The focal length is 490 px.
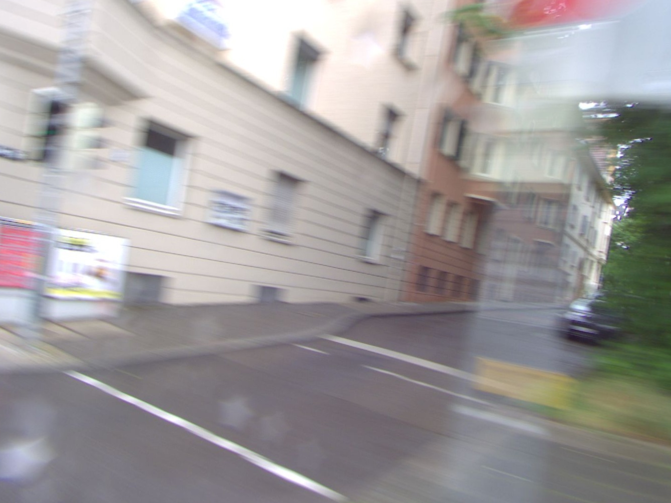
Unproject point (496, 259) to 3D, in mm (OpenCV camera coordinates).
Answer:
(8615, 447, 26906)

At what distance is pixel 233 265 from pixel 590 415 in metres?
7.51

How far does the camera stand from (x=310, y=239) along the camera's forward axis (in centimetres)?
1332

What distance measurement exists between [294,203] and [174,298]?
4281mm

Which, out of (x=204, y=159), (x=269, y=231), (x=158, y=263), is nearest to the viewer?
(x=158, y=263)

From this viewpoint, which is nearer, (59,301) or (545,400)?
(545,400)

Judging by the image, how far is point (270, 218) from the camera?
1218 cm

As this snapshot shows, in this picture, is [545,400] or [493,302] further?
[493,302]

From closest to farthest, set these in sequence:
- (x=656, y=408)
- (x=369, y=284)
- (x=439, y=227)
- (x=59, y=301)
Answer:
(x=656, y=408)
(x=59, y=301)
(x=369, y=284)
(x=439, y=227)

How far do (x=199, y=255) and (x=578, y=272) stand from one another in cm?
4641

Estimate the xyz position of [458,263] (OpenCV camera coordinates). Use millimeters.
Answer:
(5447, 552, 22209)

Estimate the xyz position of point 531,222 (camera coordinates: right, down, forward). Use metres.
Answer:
(1.16, -0.17, 3.00)

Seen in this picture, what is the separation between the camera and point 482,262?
2470 cm

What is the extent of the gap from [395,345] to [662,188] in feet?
17.0

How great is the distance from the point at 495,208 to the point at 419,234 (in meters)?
6.76

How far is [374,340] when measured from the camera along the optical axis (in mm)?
10296

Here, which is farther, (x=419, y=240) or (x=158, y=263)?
(x=419, y=240)

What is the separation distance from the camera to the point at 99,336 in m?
7.13

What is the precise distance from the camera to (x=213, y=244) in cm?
1055

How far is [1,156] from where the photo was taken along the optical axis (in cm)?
711

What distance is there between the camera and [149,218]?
922 centimetres

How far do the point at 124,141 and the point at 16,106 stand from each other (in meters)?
1.75

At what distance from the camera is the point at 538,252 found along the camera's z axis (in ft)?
9.82
